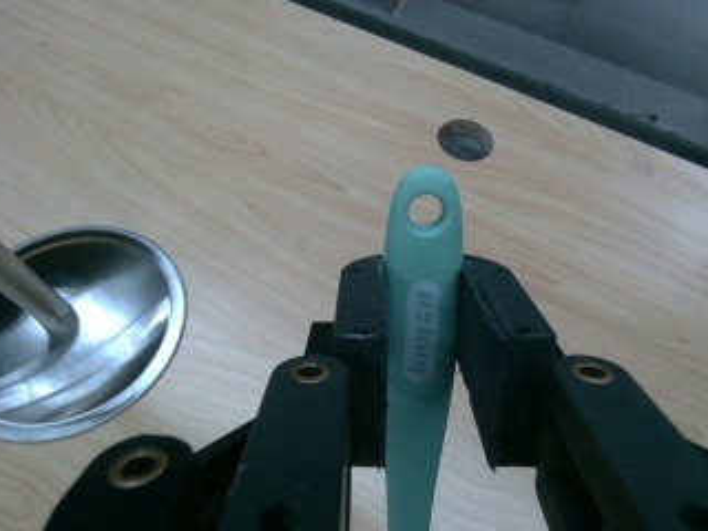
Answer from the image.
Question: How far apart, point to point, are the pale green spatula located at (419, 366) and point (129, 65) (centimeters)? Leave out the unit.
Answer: 45.2

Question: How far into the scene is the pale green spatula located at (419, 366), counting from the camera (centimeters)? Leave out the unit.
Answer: 10.8

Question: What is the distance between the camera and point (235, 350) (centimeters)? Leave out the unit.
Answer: 31.2

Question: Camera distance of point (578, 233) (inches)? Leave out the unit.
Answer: 14.5

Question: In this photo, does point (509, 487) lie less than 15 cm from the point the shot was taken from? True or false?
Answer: false

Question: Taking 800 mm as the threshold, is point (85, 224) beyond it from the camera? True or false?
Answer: false

